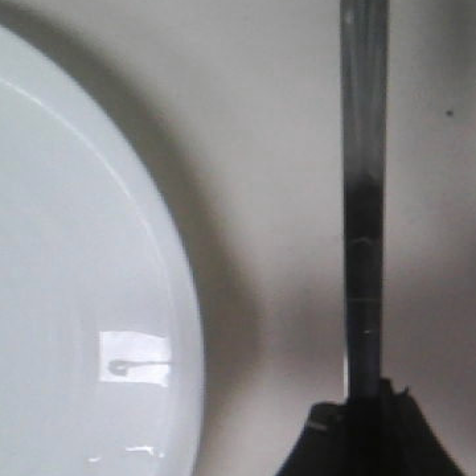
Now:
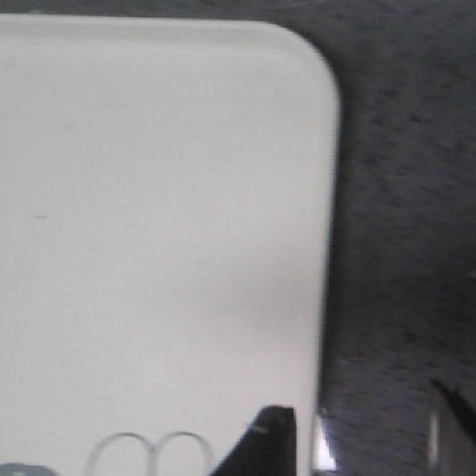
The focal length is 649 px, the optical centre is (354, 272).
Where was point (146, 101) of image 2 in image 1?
out of view
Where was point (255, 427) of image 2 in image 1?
on the gripper
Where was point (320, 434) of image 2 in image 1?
out of view
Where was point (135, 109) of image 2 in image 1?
out of view
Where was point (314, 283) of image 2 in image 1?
out of view
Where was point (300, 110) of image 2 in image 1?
out of view
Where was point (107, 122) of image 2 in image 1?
out of view
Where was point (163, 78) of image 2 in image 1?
out of view
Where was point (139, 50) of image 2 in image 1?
out of view
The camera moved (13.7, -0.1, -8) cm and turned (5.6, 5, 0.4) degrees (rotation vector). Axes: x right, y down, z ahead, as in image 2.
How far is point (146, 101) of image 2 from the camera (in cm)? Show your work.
In image 1: out of view, so can't triangulate
Estimated depth ≈ 25.6 cm
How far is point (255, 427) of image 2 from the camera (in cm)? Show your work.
In image 1: it moves with the camera, so can't triangulate
Estimated depth ≈ 10.1 cm
